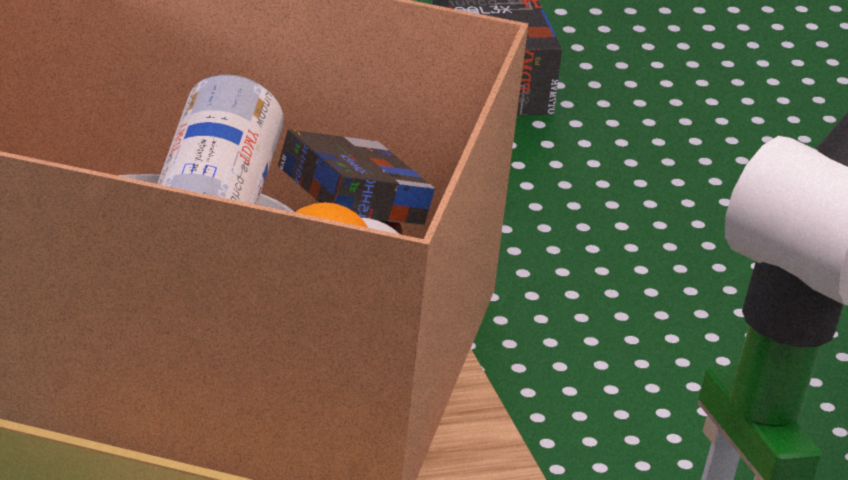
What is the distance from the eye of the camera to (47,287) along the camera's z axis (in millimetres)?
2237

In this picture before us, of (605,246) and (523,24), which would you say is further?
(605,246)

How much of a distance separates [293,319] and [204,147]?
148 millimetres

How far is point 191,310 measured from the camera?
7.284 feet

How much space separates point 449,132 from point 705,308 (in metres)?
0.234

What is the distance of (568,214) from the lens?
2.620 meters

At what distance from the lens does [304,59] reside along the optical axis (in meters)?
2.455

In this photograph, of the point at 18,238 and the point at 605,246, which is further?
the point at 605,246

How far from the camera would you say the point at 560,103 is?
2759 millimetres

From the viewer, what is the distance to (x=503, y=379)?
7.967ft

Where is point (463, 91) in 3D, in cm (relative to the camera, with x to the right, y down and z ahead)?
(2.7, -10.3, 243.8)

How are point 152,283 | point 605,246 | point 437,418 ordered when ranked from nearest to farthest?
point 152,283, point 437,418, point 605,246

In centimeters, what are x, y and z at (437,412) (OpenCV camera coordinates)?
(0.9, 11.6, 235.3)

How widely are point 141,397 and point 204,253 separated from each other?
4.88 inches

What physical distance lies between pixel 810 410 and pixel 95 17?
0.572 m

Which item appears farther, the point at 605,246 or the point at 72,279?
the point at 605,246

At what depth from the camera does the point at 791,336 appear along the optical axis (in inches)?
81.11

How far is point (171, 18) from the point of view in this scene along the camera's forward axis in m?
2.463

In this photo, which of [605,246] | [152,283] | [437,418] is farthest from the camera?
[605,246]

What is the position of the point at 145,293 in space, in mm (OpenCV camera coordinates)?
(-176, 34, 2222)

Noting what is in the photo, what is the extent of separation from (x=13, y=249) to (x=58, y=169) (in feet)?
0.234

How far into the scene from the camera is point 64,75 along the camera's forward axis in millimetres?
2507

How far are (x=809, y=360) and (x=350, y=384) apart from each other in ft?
1.014
